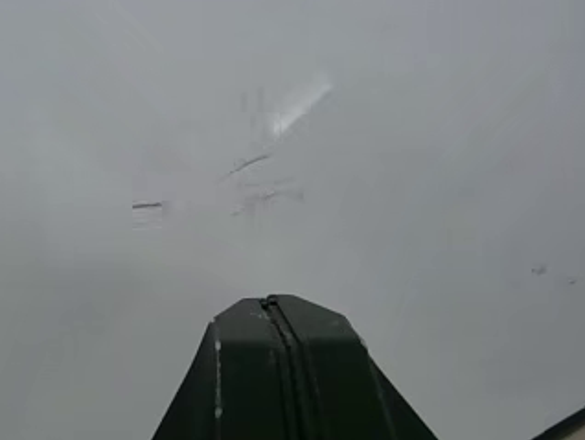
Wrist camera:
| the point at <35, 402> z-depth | 117 mm |
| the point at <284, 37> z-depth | 144 mm |
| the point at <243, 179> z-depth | 140 mm |
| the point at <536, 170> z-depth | 193 mm |
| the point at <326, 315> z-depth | 88 mm |
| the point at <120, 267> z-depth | 125 mm |
